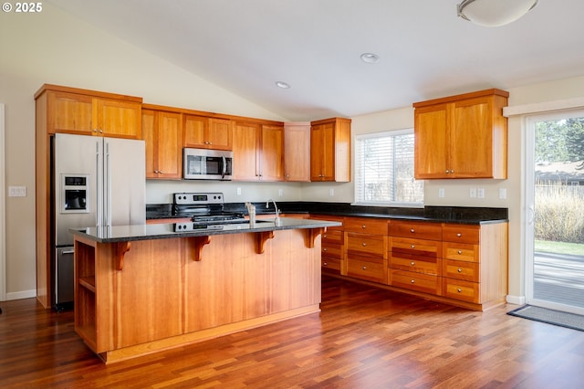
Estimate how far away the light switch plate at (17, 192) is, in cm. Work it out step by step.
Opposite edges: (7, 191), (26, 191)
True span ≈ 20.3 cm
Span in the image = 26 - 7 = 19 px
Focal length ≈ 420 px
Depth = focal length * true span / span in the image = 420 * 20.3 / 19 = 448.7 cm
